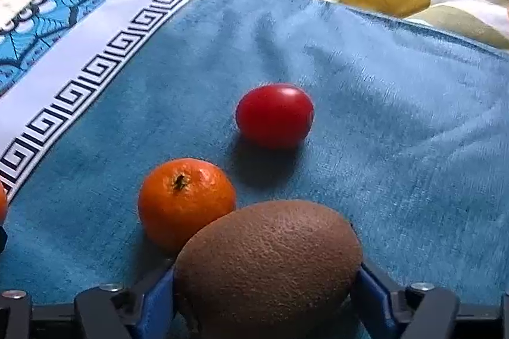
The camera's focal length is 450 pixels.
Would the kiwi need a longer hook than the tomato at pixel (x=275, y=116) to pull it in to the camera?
no
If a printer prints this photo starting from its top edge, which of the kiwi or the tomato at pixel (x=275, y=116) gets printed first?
the tomato
